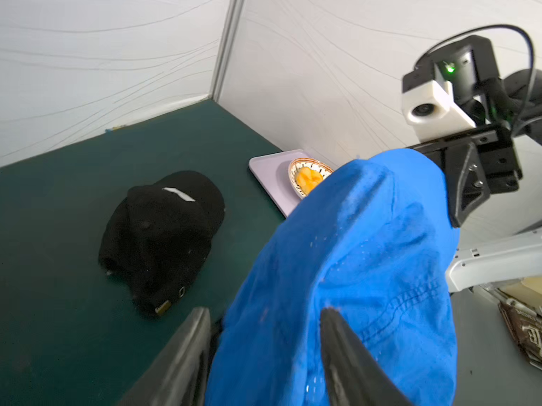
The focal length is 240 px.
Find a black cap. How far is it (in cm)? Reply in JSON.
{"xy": [164, 231], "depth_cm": 37.3}
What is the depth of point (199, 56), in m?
0.716
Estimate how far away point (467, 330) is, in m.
0.587
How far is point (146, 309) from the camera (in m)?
0.356
